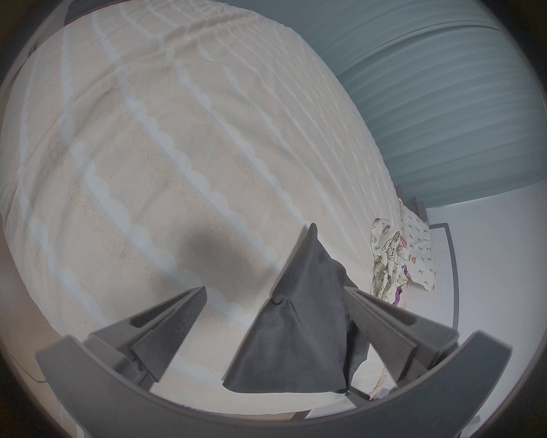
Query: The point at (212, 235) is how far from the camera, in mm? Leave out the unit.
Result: 138
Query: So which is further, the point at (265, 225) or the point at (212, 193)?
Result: point at (265, 225)
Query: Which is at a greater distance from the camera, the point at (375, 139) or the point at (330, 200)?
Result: point at (375, 139)
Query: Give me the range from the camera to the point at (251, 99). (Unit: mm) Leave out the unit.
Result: 198
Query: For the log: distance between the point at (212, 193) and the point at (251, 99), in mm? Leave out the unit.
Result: 178
